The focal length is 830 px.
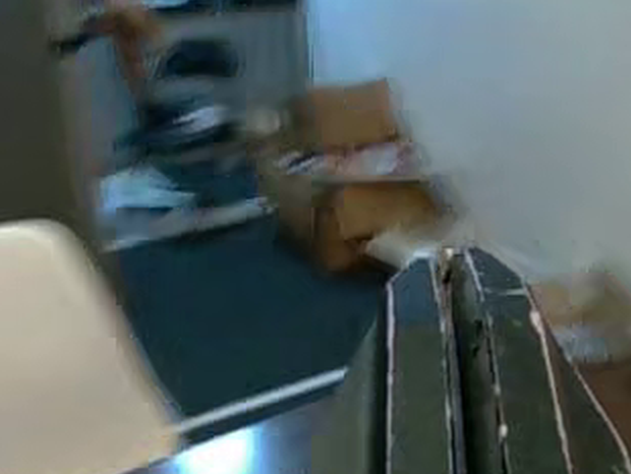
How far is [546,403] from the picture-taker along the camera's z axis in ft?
0.255

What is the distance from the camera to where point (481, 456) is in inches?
3.03

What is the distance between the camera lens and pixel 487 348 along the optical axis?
8.3cm

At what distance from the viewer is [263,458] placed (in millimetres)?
634

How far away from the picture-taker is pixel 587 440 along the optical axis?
76mm

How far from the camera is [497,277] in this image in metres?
0.094

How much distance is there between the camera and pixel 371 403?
3.23 inches

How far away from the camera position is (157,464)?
0.640 metres
